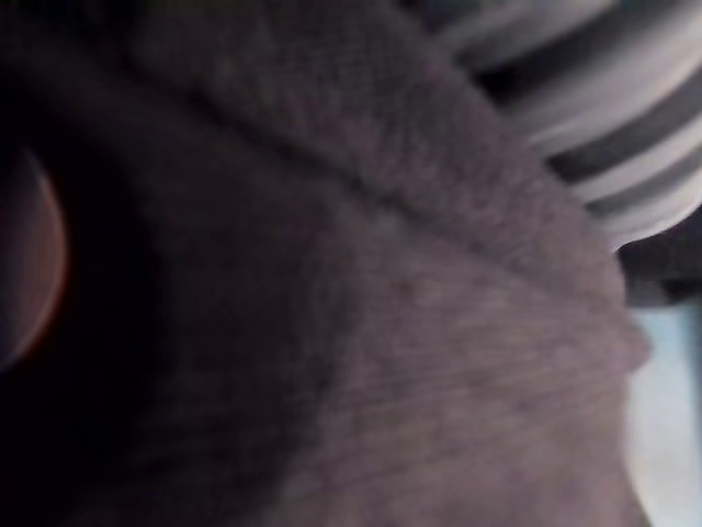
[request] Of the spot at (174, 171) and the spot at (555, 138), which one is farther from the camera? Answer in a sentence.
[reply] Given the spot at (555, 138) and the spot at (174, 171), the farther one from the lens is the spot at (555, 138).
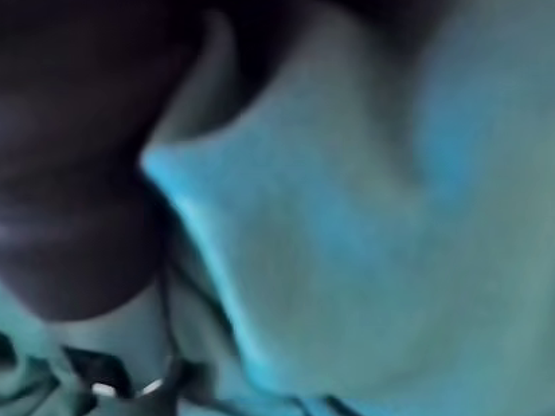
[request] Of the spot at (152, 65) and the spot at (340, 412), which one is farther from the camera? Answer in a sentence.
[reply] Given the spot at (340, 412) and the spot at (152, 65), the farther one from the lens is the spot at (340, 412).
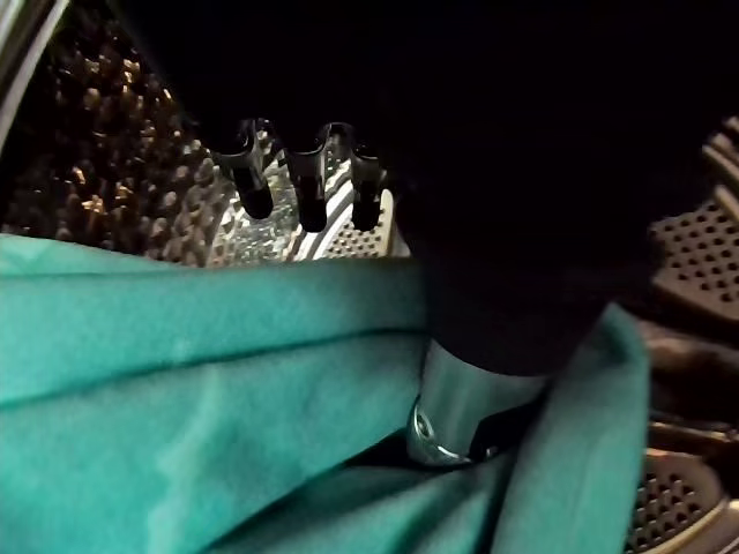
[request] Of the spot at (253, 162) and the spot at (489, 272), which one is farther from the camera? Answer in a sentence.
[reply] Given the spot at (489, 272) and the spot at (253, 162), the farther one from the lens is the spot at (253, 162).
